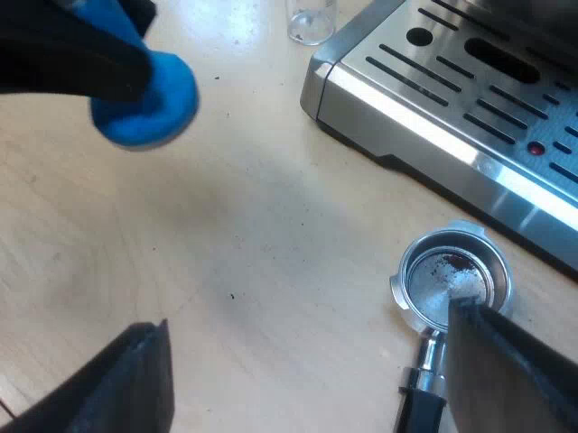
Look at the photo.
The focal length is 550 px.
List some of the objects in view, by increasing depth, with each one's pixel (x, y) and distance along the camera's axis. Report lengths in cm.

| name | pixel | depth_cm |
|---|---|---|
| metal portafilter | [458, 260] | 31.6 |
| silver espresso machine | [480, 97] | 36.2 |
| clear glass cup | [310, 22] | 44.6 |

